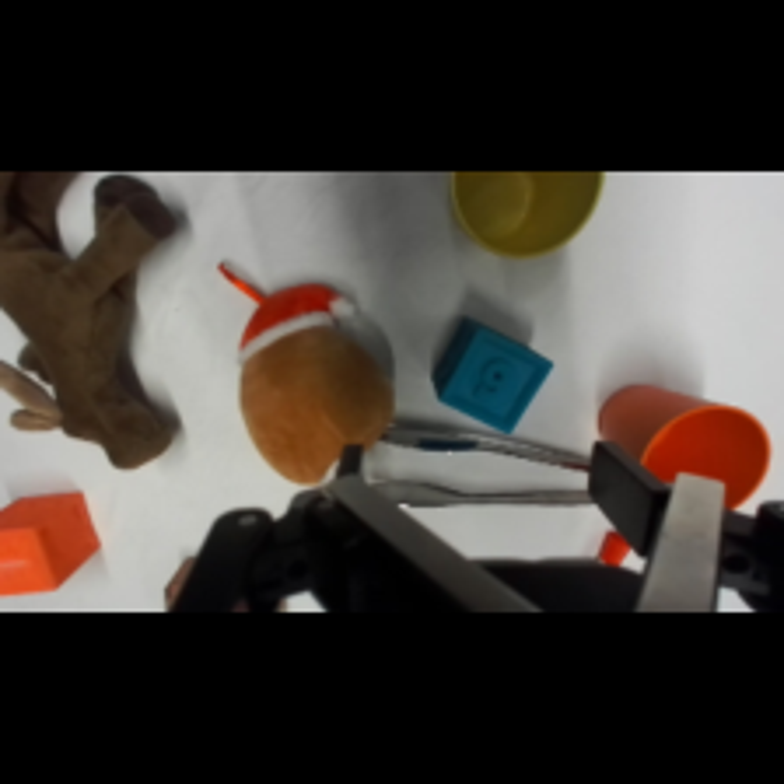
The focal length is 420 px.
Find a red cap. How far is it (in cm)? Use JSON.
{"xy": [292, 306], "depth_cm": 27.6}
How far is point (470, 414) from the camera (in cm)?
28.3
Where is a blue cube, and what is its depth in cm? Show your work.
Position in the image: (491, 372)
Edge pixels: (467, 415), (508, 337)
Span in pixels = √((508 − 467)² + (415 − 337)²) = 88 px
Physical span ≈ 5.7 cm
Depth = focal length × physical span ÷ span in pixels = 420 × 5.7 ÷ 88 = 27.2 cm
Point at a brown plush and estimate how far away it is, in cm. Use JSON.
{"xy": [89, 316], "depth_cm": 26.7}
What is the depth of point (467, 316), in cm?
31.0
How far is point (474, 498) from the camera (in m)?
0.346
